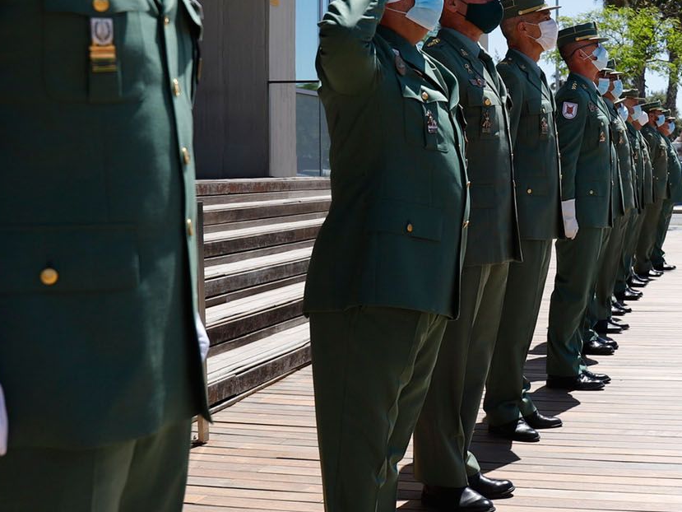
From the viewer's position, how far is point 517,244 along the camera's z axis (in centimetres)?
439

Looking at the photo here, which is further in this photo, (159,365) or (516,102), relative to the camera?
(516,102)

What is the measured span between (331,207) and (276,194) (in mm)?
7328

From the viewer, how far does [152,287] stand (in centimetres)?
183

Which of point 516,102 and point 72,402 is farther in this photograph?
point 516,102

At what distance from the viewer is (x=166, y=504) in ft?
6.62

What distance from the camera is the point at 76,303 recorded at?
68.5 inches

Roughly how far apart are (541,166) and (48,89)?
4.17 m

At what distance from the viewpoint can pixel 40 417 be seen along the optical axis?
171 centimetres

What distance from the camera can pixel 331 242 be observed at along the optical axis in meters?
3.36

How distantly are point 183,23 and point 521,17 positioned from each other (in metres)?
3.96

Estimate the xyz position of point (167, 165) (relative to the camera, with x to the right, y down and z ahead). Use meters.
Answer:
(-0.28, -0.15, 1.86)

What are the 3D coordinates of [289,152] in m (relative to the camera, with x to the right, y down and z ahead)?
(-0.56, -1.16, 12.58)

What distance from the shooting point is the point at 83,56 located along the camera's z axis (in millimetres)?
1720

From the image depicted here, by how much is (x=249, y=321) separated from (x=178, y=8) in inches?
204

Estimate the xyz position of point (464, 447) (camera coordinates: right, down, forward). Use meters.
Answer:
(0.49, 0.76, 4.45)

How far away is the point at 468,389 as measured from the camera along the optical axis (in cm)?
445

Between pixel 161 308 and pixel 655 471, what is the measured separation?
356 cm

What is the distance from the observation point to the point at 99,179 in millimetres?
1749

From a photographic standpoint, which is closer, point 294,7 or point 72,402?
point 72,402

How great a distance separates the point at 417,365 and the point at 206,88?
9.29 metres

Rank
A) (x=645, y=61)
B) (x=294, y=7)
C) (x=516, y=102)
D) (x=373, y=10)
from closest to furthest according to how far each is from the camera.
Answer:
(x=373, y=10), (x=516, y=102), (x=294, y=7), (x=645, y=61)

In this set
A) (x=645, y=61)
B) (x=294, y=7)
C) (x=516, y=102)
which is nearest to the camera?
(x=516, y=102)
